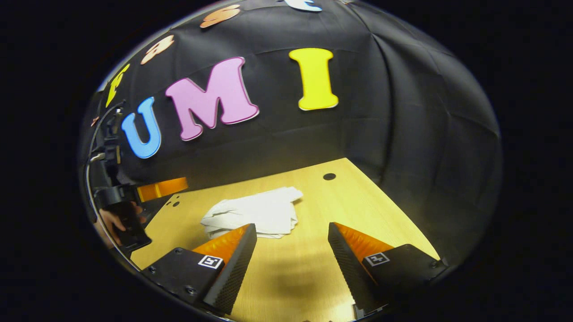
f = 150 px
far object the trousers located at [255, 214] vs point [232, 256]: the trousers located at [255, 214]
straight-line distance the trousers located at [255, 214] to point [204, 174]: 41.9cm
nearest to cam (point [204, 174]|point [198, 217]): point [198, 217]
